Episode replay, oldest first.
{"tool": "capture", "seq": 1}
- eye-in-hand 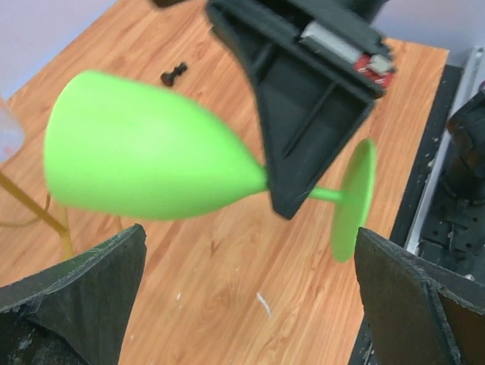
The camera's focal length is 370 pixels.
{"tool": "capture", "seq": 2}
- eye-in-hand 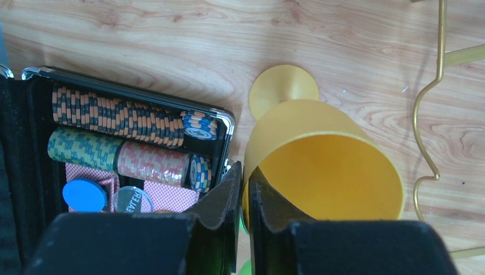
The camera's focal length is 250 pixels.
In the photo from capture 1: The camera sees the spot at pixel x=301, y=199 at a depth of 20.9 centimetres.
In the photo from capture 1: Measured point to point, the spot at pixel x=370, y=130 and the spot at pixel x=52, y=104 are 55.9 centimetres apart.
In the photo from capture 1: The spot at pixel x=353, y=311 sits 42.0 centimetres from the camera.
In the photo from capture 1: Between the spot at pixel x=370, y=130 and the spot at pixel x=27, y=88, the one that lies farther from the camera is the spot at pixel x=27, y=88.
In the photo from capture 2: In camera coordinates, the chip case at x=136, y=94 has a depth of 23.7 centimetres.
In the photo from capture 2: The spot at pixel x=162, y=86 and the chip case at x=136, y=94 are 3.7 centimetres apart.
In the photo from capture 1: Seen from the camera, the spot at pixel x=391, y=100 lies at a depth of 59.6 centimetres.
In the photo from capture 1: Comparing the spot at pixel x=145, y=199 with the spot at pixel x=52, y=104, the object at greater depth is the spot at pixel x=52, y=104.
